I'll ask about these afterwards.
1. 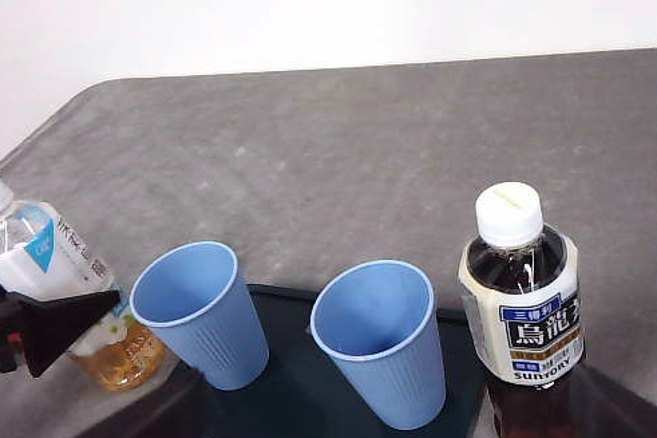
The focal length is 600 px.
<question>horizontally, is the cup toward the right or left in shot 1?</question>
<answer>left</answer>
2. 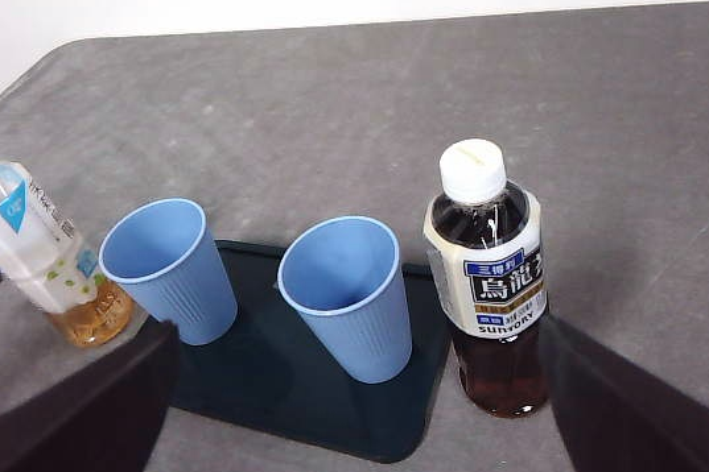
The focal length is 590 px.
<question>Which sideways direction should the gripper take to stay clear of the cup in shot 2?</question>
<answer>right</answer>
